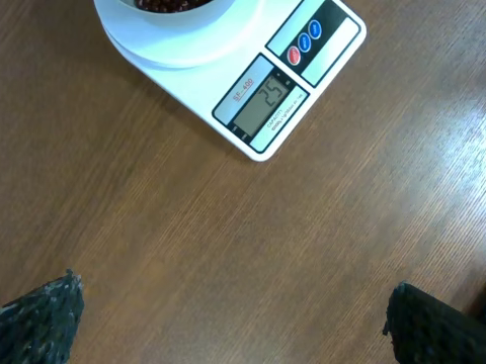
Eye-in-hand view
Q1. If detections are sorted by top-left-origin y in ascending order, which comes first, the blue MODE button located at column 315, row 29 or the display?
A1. The blue MODE button

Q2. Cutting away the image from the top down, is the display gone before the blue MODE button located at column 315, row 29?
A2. No

